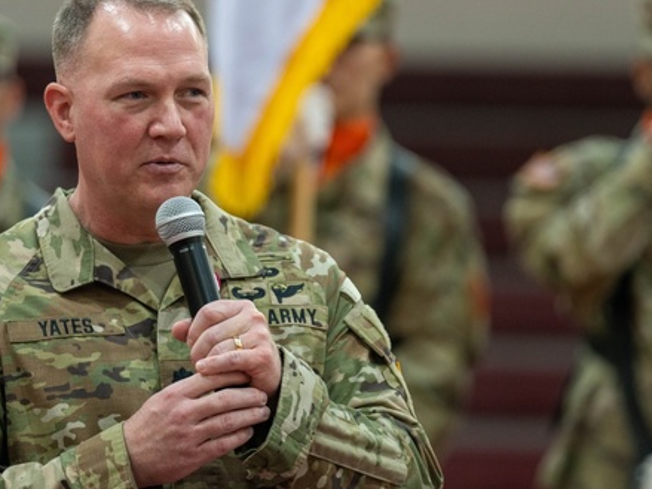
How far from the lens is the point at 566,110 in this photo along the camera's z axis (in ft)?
67.6

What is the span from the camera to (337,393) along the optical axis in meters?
4.95

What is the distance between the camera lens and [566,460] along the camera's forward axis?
9409 millimetres

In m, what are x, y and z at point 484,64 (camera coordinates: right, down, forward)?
(0.78, -0.88, 20.83)

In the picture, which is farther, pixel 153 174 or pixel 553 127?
pixel 553 127

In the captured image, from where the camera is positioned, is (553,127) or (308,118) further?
(553,127)

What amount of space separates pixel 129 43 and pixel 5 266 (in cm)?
32

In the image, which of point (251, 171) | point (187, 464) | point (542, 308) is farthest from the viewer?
point (542, 308)

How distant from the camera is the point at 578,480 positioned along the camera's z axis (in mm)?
9316

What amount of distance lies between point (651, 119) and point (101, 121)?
4774mm

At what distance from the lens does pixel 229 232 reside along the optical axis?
198 inches

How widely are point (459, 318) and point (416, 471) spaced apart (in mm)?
5301

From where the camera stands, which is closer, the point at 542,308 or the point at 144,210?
the point at 144,210

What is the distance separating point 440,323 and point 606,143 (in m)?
0.59

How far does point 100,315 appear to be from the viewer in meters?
4.82

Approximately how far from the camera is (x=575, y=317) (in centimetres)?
951

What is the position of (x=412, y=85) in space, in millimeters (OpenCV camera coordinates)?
(418, -771, 20597)

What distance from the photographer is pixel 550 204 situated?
9.69 m

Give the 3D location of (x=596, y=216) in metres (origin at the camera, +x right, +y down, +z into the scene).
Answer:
(0.58, -0.06, 9.09)

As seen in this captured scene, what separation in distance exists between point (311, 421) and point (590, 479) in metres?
4.72

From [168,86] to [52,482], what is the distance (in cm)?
49

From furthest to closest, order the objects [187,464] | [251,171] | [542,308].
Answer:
[542,308], [251,171], [187,464]

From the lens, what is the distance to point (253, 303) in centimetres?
472
